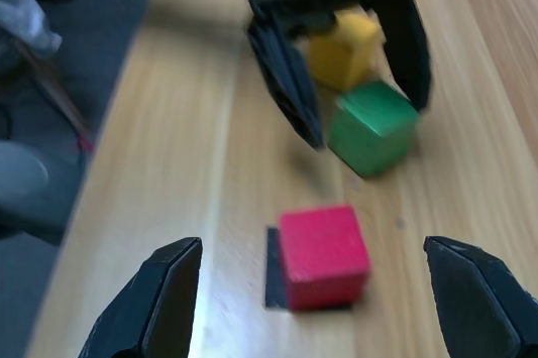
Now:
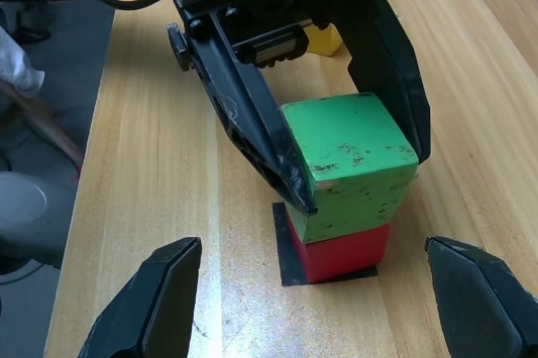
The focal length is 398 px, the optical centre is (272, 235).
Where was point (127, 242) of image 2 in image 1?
[125, 242]
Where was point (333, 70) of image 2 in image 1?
hidden
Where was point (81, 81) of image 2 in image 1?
[95, 49]
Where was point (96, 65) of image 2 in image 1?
[113, 36]
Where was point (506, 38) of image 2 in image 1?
[507, 103]
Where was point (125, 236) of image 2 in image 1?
[124, 236]
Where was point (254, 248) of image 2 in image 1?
[243, 267]
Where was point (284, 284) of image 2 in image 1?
[265, 307]
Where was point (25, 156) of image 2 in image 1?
[27, 116]
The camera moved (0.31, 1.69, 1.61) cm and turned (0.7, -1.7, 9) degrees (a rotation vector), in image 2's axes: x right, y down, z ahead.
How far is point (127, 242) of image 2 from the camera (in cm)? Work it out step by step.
Match in image 1: (125, 242)
Lens distortion: small
Without the rotation = (125, 242) rotated by (-0.7, 1.7, -9) degrees = (141, 269)
Parallax in y = 269 - 242 = 27 px
Pixels from centre = 269 - 235 = 34 px
Depth = (focal length × move down - pixels from centre × move ahead) / parallax = (398 × 1.69 - 34 × 1.61) / 27 = (672.62 - 54.74) / 27 = 617.88 / 27 = 22.9 cm
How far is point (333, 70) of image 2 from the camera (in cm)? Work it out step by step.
Match in image 1: hidden, so can't triangulate
Depth by eye ≈ 30.0 cm
